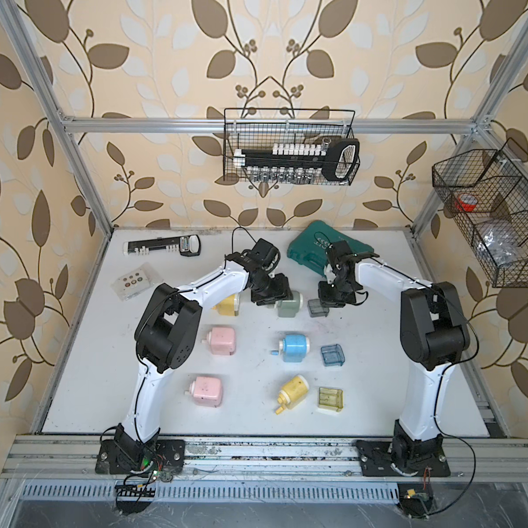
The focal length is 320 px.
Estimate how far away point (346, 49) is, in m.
0.797
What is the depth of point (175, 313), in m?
0.599
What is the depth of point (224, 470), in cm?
74.2
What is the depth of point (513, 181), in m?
0.782
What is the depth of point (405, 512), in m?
0.697
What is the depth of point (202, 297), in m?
0.585
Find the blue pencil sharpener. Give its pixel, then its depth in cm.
(292, 347), 85.0 cm
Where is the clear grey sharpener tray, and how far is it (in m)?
(316, 311), 1.000 m
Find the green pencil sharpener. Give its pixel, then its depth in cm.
(287, 309), 95.6 cm
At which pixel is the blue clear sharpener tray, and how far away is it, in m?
(333, 355), 0.920 m
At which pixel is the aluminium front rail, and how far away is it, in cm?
(43, 460), 76.4 cm
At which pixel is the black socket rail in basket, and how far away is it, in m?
(337, 159), 0.847 m
